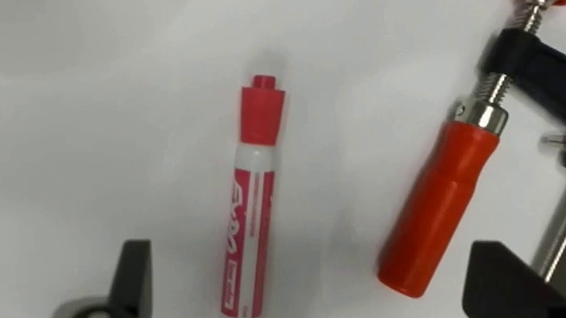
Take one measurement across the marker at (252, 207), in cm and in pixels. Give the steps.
Actual span: about 1.7 cm
Endpoints: (230, 205), (270, 209)
Span in pixels = sqrt((270 - 230)^2 + (209 - 205)^2) = 40 px
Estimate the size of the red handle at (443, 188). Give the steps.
Actual span: about 8.1 cm
Endpoints: (395, 288), (475, 125)
Span in pixels = sqrt((475 - 395)^2 + (288 - 125)^2) = 182 px
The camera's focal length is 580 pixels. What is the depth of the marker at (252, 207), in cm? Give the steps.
Distance = focal length * actual span / span in pixels = 580 * 1.7 / 40 = 24.6 cm
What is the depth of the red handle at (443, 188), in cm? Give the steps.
Distance = focal length * actual span / span in pixels = 580 * 8.1 / 182 = 25.8 cm
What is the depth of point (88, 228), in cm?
25.1
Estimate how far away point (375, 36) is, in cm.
25.7
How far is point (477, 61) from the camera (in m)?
0.268
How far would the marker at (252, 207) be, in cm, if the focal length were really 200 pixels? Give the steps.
Distance = focal length * actual span / span in pixels = 200 * 1.7 / 40 = 8.5 cm
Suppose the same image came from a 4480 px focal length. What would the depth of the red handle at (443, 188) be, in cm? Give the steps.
Distance = focal length * actual span / span in pixels = 4480 * 8.1 / 182 = 199.4 cm
